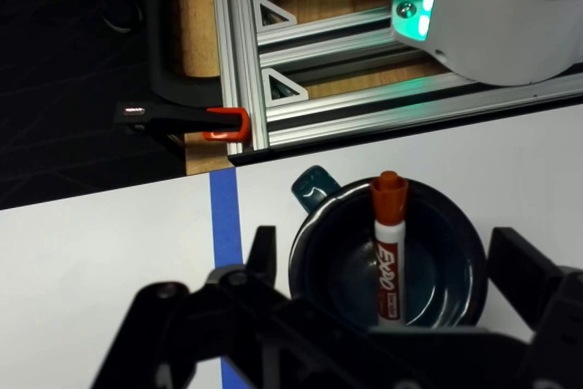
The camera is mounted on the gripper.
Q: Tapping the orange-and-black clamp on its right side as the camera sees it: will that move the orange-and-black clamp away from the mug?
A: Yes.
Q: In a mirrored copy of this image, which would be further right, the orange-and-black clamp or the mug?
A: The orange-and-black clamp.
